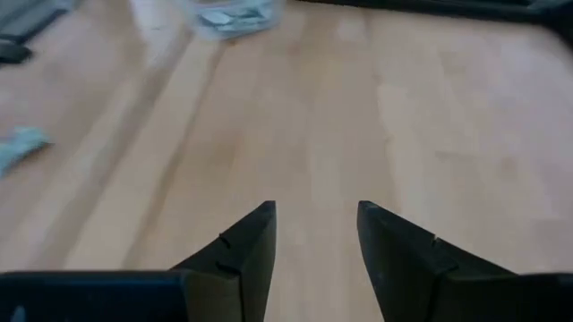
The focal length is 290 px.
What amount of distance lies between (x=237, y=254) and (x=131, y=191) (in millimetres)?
197

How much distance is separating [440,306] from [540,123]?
360 mm

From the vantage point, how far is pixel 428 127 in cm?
29.8

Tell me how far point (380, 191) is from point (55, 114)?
308mm

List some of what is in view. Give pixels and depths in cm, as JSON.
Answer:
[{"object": "tub", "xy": [235, 16], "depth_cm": 37.2}]

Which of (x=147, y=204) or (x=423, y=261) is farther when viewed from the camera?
(x=147, y=204)

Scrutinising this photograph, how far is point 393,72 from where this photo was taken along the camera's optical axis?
1.174ft

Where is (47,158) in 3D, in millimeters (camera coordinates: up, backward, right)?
(3, -241, -203)

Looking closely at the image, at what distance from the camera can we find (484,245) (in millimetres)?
219

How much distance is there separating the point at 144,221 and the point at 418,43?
40.9 centimetres

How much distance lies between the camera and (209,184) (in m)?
0.236

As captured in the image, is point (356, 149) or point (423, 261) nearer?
point (423, 261)

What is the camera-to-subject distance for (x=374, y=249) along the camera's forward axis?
8.9cm

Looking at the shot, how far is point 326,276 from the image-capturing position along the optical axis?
0.196 meters

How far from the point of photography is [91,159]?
244 millimetres

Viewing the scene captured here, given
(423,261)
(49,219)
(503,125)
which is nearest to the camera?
(423,261)

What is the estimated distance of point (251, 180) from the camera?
242mm

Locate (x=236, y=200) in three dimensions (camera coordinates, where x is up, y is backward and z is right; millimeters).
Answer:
(-30, -229, -40)
